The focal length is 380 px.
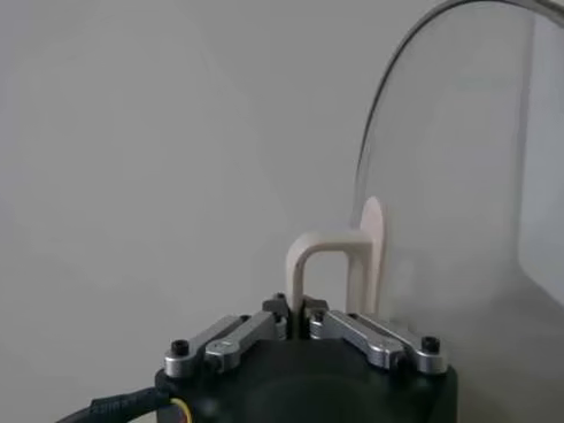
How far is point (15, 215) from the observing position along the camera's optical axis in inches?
26.23

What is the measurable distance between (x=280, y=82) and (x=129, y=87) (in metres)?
0.235

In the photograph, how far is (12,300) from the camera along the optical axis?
712mm

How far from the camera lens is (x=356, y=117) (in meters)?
0.579

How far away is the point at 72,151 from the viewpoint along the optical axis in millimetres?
622

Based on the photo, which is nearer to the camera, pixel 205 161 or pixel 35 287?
pixel 205 161

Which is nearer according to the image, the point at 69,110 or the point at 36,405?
the point at 69,110

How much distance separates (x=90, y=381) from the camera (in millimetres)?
766

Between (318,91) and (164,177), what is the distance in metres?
0.281

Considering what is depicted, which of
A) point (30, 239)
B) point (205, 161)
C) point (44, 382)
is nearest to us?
point (205, 161)

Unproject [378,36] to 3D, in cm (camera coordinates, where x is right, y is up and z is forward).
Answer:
(13.7, 24.8, 54.4)

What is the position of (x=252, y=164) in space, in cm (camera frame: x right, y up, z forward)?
(-4.8, 7.4, 60.7)

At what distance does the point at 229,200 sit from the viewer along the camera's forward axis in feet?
2.058

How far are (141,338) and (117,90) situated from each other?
1.496 feet

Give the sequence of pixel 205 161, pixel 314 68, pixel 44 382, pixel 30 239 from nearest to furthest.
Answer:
1. pixel 314 68
2. pixel 205 161
3. pixel 30 239
4. pixel 44 382

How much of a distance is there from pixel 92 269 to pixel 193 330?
0.219 meters

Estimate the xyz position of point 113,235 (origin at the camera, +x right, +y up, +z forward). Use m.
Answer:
(-0.299, -0.042, 0.659)

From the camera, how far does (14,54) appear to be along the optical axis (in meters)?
0.580

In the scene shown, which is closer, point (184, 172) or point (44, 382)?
point (184, 172)

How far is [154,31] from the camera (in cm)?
55.3

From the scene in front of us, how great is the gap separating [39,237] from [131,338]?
0.834 feet

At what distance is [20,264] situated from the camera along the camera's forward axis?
0.689 m

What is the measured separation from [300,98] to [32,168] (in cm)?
47.0
